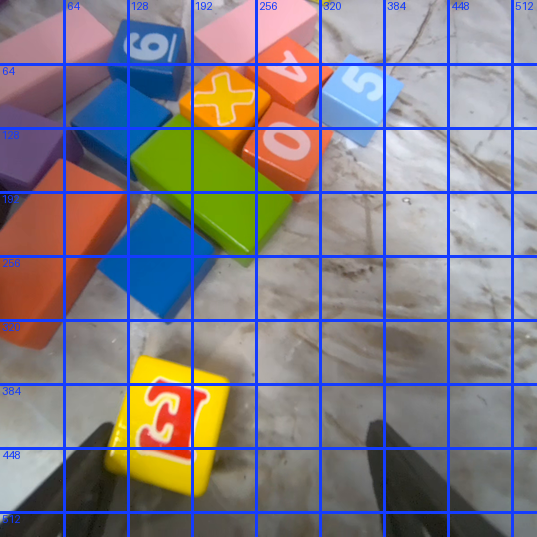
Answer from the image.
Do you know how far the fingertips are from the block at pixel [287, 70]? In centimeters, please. 14.2 centimeters.
